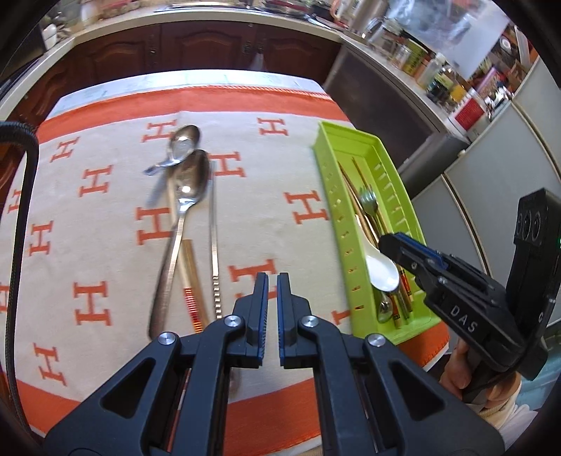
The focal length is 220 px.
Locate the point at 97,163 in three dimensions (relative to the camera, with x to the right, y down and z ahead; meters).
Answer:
(-0.239, -0.075, 0.209)

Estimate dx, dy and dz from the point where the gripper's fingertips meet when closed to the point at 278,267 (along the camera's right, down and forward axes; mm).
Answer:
(4, 14, 86)

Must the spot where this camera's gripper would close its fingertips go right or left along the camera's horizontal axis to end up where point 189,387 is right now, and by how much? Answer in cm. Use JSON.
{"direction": "left", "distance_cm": 2.4}

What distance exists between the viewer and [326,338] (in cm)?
6.9

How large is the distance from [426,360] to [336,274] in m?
0.199

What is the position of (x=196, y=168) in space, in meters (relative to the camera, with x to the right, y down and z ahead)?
(-0.086, -0.055, 0.221)

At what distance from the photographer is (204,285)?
7.37 inches

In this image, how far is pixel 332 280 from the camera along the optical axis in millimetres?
225

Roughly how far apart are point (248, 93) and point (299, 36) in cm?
61.8

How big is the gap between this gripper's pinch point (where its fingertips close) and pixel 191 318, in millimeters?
99

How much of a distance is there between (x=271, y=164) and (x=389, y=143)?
22.46 inches

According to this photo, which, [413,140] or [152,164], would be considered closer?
[152,164]

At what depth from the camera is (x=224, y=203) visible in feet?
0.772

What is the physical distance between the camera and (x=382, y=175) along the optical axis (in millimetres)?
311

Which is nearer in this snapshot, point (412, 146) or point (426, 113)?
point (426, 113)

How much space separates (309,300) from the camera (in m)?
0.208

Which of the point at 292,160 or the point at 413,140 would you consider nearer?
the point at 292,160

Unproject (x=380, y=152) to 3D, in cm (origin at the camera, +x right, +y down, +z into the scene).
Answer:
(17.5, -11.2, 31.7)

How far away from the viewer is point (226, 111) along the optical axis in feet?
1.041

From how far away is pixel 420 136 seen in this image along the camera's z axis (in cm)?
51.6

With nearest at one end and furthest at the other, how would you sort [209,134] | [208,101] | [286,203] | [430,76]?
[286,203] → [209,134] → [208,101] → [430,76]

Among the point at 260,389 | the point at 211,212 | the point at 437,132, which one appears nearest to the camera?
the point at 260,389

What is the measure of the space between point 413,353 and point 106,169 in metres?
0.469

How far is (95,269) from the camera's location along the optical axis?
15.7cm

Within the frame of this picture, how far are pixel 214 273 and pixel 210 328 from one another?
0.126m

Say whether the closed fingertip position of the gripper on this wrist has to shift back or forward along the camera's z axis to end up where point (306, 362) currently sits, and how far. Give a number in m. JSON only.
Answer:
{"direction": "back", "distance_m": 0.064}

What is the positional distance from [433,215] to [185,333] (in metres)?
0.689
